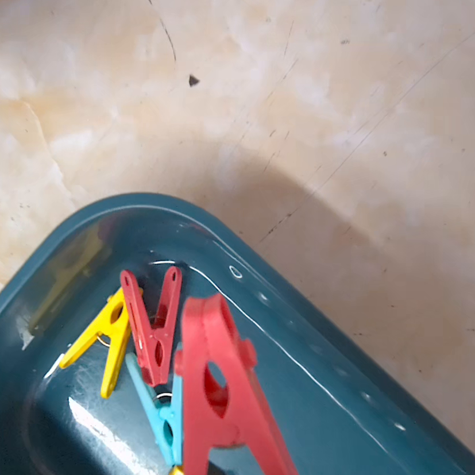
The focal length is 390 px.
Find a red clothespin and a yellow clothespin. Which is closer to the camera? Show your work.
Red clothespin: at (237, 408), depth ≈ 7.8 cm
Yellow clothespin: at (111, 322), depth ≈ 20.2 cm
Compare the depths: 7.8 < 20.2
Answer: red clothespin
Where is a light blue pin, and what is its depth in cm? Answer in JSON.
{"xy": [164, 413], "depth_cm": 19.5}
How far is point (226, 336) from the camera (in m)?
0.077
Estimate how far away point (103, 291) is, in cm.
20.7
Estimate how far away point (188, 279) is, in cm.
20.6
